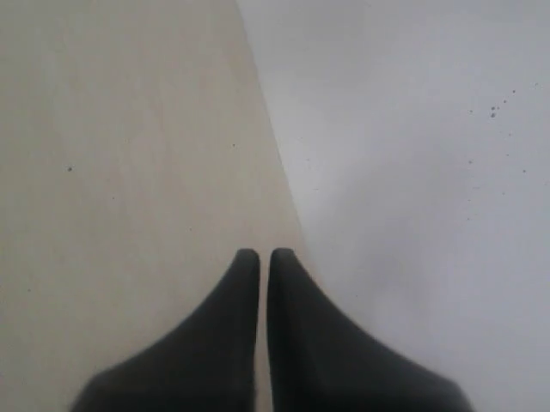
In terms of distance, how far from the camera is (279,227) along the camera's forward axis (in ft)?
2.071

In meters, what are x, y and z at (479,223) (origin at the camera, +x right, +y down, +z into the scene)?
(0.312, 0.055, 0.646)

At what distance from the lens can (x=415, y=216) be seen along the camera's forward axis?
67.2 centimetres

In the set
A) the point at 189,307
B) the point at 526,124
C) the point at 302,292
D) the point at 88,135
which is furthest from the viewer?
the point at 526,124

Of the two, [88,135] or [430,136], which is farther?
[430,136]

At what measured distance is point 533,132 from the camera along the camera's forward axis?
58.4cm

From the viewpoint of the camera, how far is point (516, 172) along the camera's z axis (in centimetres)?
60.7

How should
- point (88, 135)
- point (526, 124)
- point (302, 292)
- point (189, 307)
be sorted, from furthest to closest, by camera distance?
point (526, 124), point (189, 307), point (88, 135), point (302, 292)

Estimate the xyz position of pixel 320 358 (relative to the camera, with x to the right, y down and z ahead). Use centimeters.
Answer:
(0.7, 2.6, 6.4)

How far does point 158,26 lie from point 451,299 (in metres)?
0.600

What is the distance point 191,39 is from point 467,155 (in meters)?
0.419

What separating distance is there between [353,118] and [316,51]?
0.115 meters

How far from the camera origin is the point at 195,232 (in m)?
0.410

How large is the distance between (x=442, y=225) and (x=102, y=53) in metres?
0.541

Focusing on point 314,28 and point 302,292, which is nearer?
point 302,292

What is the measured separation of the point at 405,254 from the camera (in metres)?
0.698

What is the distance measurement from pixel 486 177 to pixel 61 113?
56.5 centimetres

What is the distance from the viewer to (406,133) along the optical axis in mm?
635

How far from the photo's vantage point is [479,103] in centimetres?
59.4

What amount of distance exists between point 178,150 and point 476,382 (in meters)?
0.662

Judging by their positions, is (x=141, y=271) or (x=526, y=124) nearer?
(x=141, y=271)

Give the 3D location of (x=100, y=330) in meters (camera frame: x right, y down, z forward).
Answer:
(-0.112, 0.093, 0.277)

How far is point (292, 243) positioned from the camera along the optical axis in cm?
67.1
